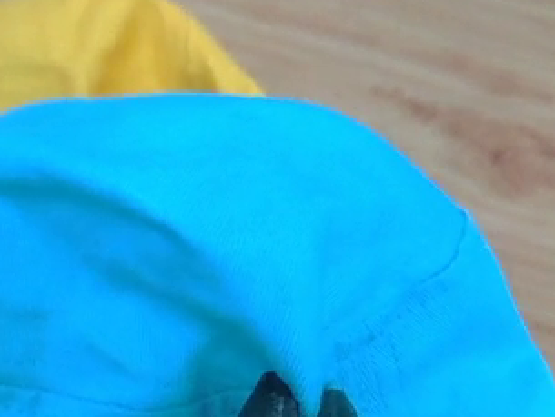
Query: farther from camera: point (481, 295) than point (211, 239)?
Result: Yes.
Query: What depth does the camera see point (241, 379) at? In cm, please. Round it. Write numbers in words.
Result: Fourteen centimetres.
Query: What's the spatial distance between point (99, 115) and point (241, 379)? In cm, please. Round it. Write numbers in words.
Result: Six centimetres.
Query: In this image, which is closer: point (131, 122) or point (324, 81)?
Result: Point (131, 122).
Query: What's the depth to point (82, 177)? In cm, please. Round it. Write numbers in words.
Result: Fourteen centimetres.
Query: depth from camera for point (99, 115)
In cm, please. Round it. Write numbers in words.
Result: Fifteen centimetres.
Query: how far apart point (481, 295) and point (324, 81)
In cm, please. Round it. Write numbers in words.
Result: Thirty-six centimetres.
